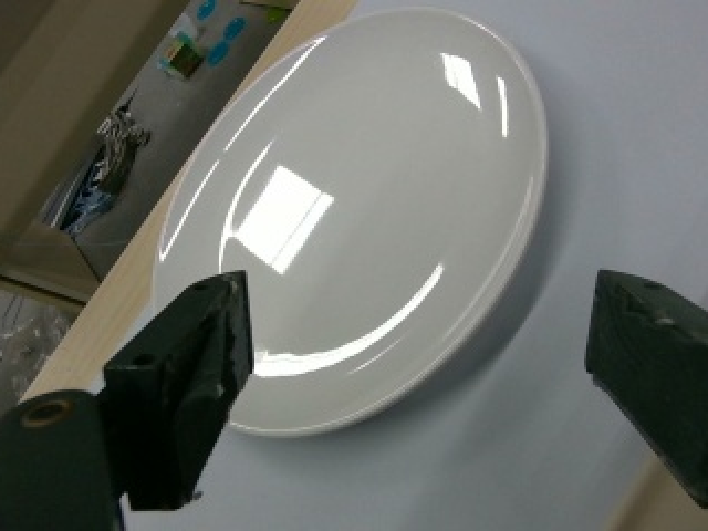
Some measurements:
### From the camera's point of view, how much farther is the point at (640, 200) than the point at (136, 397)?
0.081 meters.

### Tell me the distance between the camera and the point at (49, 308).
1.542 meters.

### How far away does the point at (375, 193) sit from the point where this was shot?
0.210 meters.

